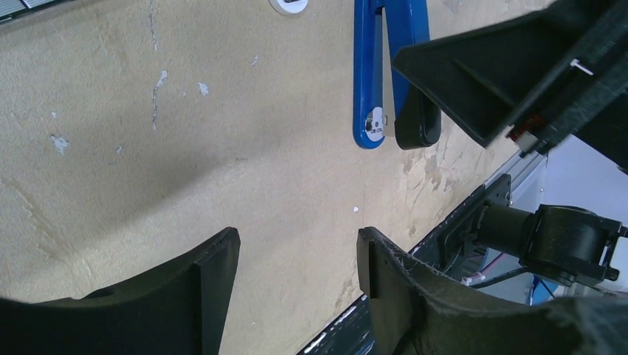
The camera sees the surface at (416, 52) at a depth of 0.18 m.
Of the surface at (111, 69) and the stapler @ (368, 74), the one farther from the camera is the stapler @ (368, 74).
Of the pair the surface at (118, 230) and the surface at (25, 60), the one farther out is the surface at (118, 230).
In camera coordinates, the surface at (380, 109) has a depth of 0.26 m.
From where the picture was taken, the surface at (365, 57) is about 0.24 m away.
